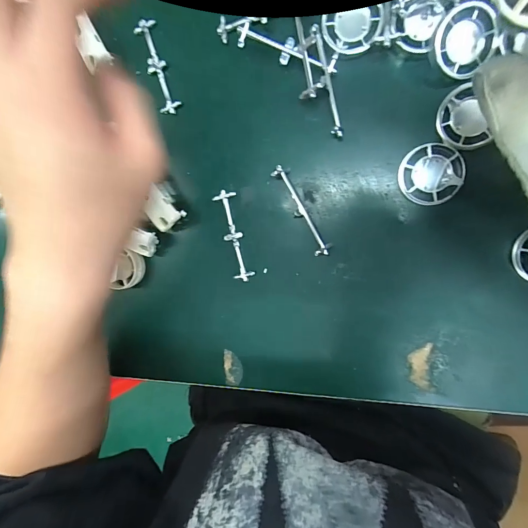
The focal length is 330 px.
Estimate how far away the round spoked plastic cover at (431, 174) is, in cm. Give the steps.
Endpoints: (397, 174), (466, 174)
Actual span ≈ 4.6 cm
Apparent span = 466 - 397 = 69 px
Distance = focal length · actual span / apparent span = 330 · 4.6 / 69 = 22.0 cm
